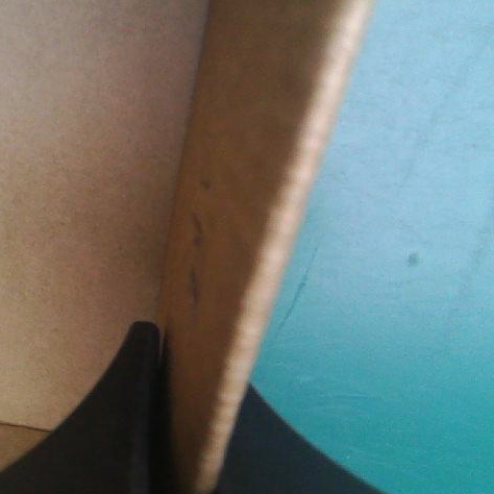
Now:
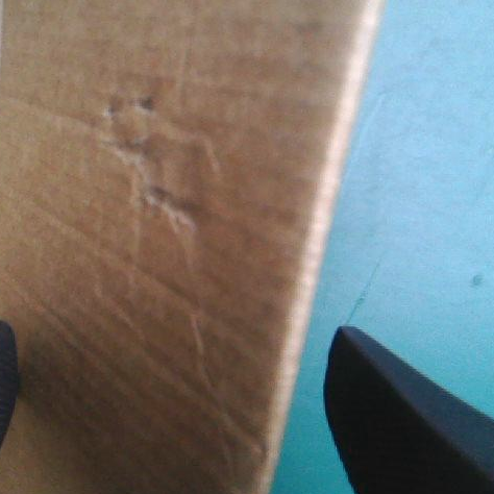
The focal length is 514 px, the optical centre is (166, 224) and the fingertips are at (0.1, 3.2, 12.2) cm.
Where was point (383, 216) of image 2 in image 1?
[317, 202]
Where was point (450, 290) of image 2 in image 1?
[388, 270]
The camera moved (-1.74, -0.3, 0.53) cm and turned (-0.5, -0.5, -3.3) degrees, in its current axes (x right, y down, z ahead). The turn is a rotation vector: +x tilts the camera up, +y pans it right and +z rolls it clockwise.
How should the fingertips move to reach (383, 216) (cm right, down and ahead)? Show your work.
Match in image 1: (317, 202)
Lens distortion: small
With the camera's turn undone = (317, 202) rotated by (0.5, 0.5, 3.3) degrees = (323, 206)
Shift in x = 323 - 383 = -60 px
Pixels from centre = 323 - 166 = 157 px
Depth = (focal length * move right - pixels from centre * move ahead) / shift = (514 * (-1.74) - 157 * 0.53) / (-60) = (-894.36 - 83.21) / (-60) = -977.57 / (-60) = 16.3 cm
Right of the camera = (x - centre x) * depth / focal length = (383 - 166) * 16.3 / 514 = 6.9 cm
Down from the camera = (y - centre y) * depth / focal length = (216 - 224) * 16.3 / 514 = -0.3 cm
Offset = (right, down, depth) - fingertips = (6.9, -0.3, 16.3) - (0.1, 3.2, 12.2) = (6.8, -3.5, 4.1) cm
Would closing now pinch that exact spot? no
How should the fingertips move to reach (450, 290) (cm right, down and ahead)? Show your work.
Match in image 1: (388, 270)
Lens distortion: small
With the camera's turn undone = (388, 270) rotated by (0.5, 0.5, 3.3) degrees = (390, 279)
Shift in x = 390 - 450 = -60 px
Pixels from centre = 390 - 166 = 224 px
Depth = (focal length * move right - pixels from centre * move ahead) / shift = (514 * (-1.74) - 224 * 0.53) / (-60) = (-894.36 - 118.72) / (-60) = -1013.08 / (-60) = 16.9 cm
Right of the camera = (x - centre x) * depth / focal length = (450 - 166) * 16.9 / 514 = 9.3 cm
Down from the camera = (y - centre y) * depth / focal length = (290 - 224) * 16.9 / 514 = 2.2 cm
Offset = (right, down, depth) - fingertips = (9.3, 2.2, 16.9) - (0.1, 3.2, 12.2) = (9.2, -1.0, 4.7) cm
Would closing now pinch that exact spot? no
